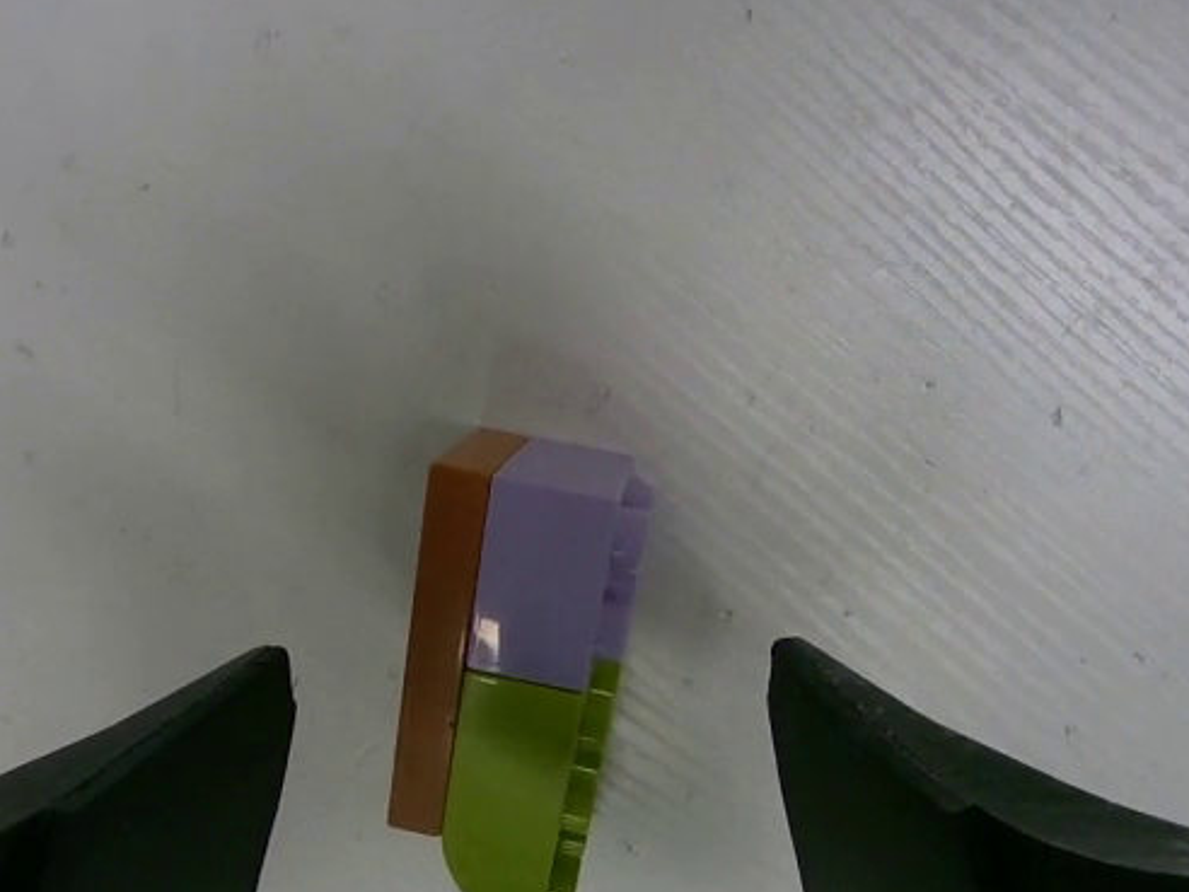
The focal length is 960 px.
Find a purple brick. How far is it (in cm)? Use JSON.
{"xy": [554, 501], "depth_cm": 14.1}
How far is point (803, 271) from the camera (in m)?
0.156
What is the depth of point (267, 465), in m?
0.180
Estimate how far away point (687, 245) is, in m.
0.157
